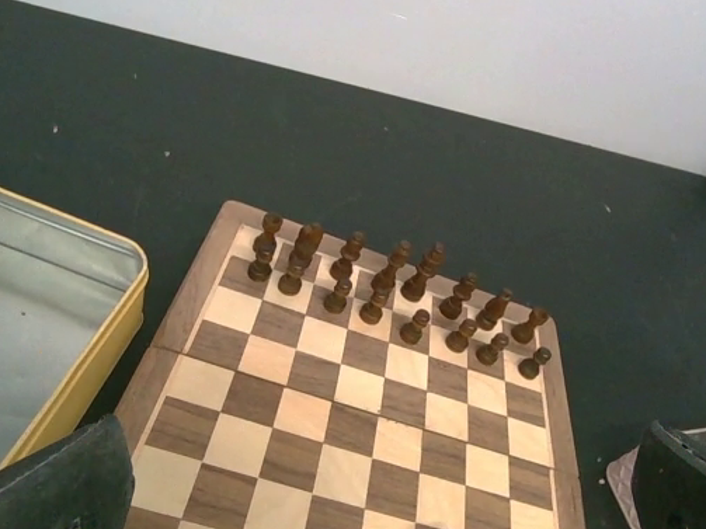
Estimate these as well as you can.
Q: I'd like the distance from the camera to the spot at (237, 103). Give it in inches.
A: 22.0 inches.
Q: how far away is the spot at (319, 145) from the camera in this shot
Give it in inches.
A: 21.9 inches.
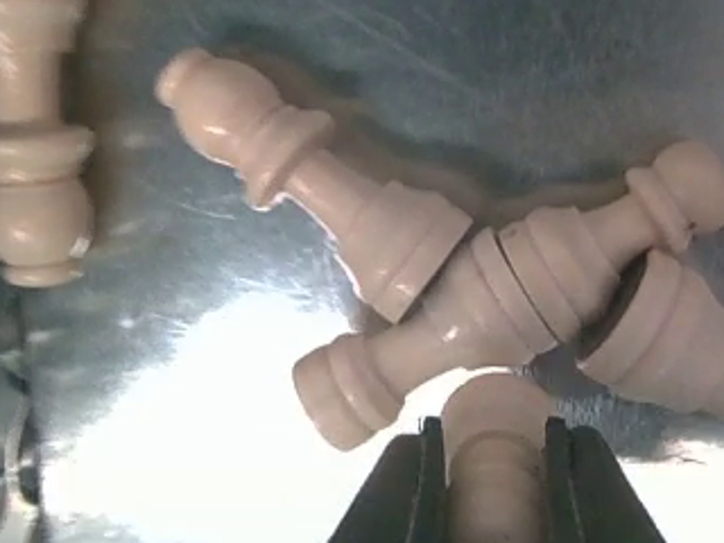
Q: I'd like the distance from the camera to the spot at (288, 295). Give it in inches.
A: 5.0 inches.
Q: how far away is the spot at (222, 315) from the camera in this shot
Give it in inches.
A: 5.1 inches.
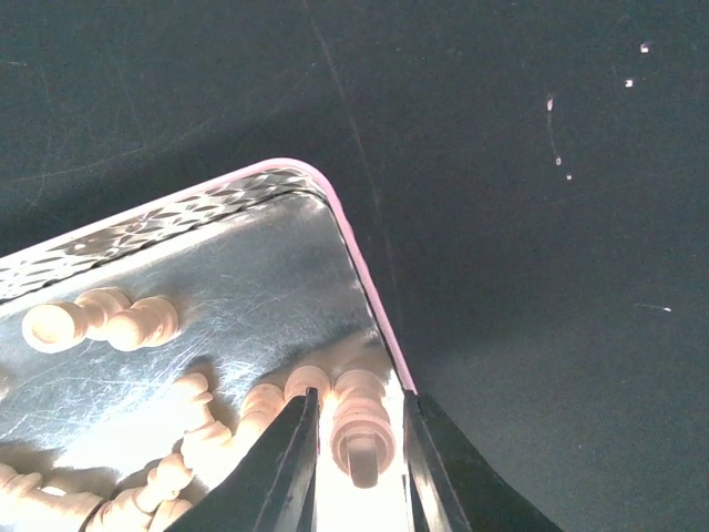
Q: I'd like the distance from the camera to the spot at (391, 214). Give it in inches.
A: 5.9 inches.
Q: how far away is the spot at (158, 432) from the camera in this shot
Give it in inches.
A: 5.6 inches.
